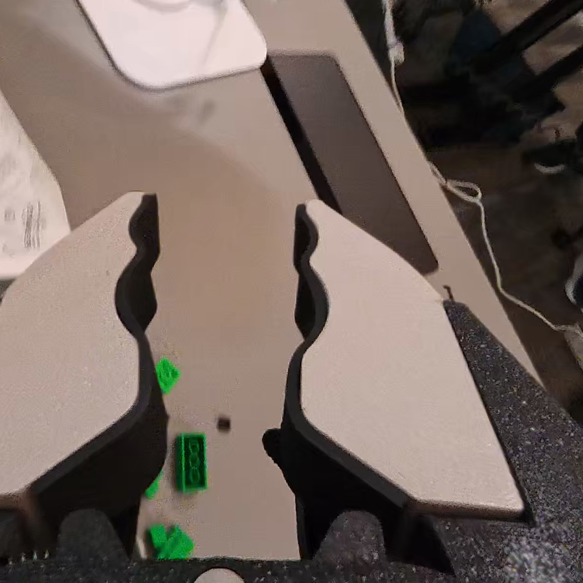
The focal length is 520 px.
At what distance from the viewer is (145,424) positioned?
71 mm

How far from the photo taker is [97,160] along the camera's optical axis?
0.35 metres

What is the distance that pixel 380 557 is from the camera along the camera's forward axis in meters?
0.06

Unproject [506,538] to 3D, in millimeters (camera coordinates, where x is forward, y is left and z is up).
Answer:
(65, -23, -27)

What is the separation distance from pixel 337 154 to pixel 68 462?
0.47m

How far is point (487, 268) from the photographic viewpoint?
1869 millimetres

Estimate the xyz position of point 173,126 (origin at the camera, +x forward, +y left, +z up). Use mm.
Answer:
(400, 97, 136)

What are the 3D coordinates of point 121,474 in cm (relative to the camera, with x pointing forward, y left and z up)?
(7.0, 2.3, -2.4)

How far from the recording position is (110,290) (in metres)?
0.09

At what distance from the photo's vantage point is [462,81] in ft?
5.54

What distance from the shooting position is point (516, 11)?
110.61 inches

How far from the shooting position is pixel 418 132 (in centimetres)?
191.2

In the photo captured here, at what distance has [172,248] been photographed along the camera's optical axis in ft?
1.21
